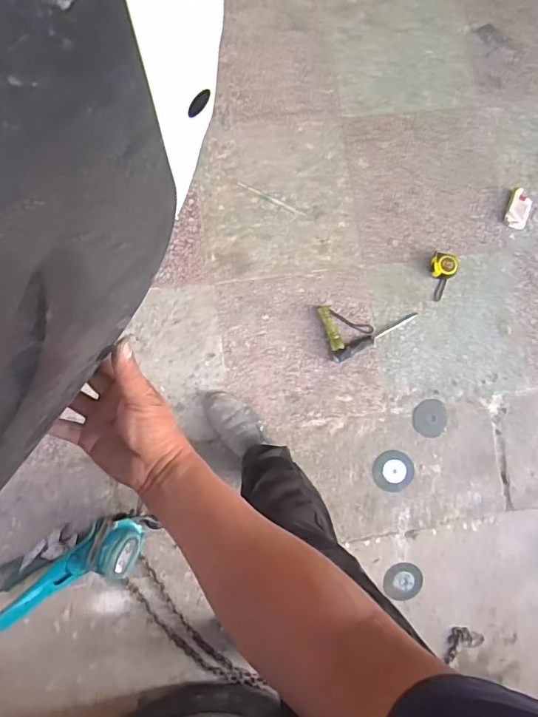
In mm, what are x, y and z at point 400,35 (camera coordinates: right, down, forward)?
(365, -892, 1342)

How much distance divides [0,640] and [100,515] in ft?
1.25

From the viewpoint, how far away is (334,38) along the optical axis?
1.32 m

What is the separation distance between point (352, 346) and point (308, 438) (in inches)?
10.25

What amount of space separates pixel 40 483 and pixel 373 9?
60.06 inches

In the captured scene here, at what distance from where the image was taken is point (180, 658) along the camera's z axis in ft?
4.00

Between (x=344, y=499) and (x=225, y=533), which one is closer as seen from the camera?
(x=225, y=533)

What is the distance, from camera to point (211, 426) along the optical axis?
1.20 meters

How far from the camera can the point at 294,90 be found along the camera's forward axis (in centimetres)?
129.1

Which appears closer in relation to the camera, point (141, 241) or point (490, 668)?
point (141, 241)

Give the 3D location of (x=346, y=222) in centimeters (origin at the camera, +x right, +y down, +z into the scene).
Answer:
(20.6, -35.8, 128.0)

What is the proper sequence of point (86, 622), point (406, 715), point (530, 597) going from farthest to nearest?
point (530, 597), point (86, 622), point (406, 715)

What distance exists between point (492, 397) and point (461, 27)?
3.431 feet

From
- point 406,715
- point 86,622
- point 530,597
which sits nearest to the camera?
point 406,715

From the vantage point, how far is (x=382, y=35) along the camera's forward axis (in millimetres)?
1336

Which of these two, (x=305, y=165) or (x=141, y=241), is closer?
(x=141, y=241)

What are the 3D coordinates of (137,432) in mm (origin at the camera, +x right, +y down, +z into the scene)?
(-126, 71, 463)

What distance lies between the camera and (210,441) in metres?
1.21

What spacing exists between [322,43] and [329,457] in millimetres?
1093

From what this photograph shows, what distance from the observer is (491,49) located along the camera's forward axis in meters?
1.38

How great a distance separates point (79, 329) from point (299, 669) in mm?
293

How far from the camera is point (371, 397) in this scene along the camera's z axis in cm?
125.6

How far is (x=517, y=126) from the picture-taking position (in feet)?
4.50
